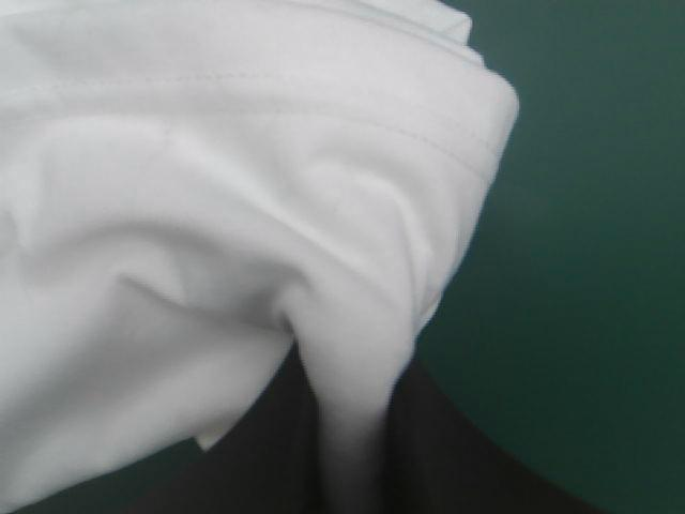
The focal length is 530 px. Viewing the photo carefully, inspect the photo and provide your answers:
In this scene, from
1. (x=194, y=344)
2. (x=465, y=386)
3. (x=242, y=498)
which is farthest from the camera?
(x=465, y=386)

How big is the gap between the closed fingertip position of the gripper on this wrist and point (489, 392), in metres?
0.090

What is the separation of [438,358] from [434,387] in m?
0.098

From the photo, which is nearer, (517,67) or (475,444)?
(475,444)

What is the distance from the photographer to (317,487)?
0.097m

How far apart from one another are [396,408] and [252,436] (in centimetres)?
2.4

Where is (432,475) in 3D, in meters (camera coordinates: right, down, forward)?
(0.011, 0.031, 0.067)

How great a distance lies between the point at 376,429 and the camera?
0.103 metres

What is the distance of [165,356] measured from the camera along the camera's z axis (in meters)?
0.141

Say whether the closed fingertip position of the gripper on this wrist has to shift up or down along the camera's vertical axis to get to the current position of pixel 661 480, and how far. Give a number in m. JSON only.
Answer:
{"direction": "down", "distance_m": 0.061}

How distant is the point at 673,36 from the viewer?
0.541 feet

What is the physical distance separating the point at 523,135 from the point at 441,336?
0.073 m

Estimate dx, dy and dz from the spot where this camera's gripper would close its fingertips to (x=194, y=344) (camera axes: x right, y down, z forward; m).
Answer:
(-0.040, -0.003, 0.017)

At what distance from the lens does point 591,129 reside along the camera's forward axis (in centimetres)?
16.9

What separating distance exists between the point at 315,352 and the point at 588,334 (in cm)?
12.3

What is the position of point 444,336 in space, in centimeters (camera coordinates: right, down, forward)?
(3.6, 3.7, 18.5)

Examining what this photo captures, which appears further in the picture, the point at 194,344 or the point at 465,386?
the point at 465,386

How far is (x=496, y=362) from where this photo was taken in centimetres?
18.8

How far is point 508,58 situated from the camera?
0.539ft

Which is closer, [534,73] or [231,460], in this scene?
[231,460]

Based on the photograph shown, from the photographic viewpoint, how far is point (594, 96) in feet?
0.548

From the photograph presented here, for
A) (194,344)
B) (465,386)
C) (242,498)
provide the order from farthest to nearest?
(465,386)
(194,344)
(242,498)

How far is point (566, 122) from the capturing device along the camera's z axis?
16.9cm

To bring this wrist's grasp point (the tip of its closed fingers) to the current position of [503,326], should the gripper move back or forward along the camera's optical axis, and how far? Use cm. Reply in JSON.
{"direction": "forward", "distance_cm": 6.3}

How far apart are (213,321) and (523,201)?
0.106 metres

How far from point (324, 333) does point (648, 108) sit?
132mm

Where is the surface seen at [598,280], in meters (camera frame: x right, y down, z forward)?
(0.087, 0.016, 0.181)
